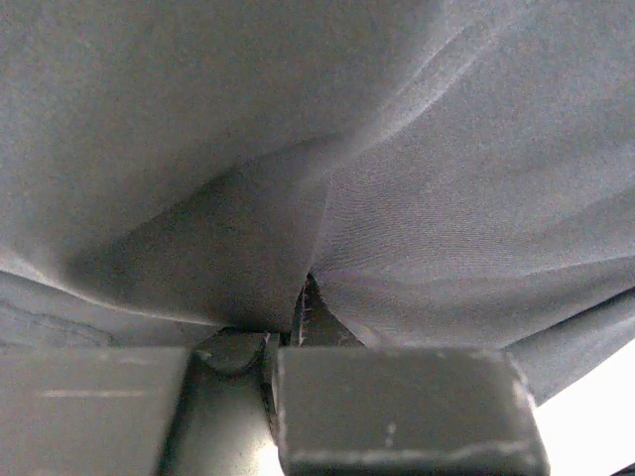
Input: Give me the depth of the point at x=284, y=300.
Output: 0.118 meters
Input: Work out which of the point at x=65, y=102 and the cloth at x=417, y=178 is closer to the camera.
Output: the point at x=65, y=102
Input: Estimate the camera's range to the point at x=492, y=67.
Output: 0.090 meters
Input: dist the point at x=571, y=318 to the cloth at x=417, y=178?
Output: 0.111 meters
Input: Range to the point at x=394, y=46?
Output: 0.077 meters
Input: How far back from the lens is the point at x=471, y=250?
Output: 0.122 meters
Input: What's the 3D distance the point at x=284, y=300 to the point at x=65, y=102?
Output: 0.074 meters
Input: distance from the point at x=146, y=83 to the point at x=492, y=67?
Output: 0.076 meters
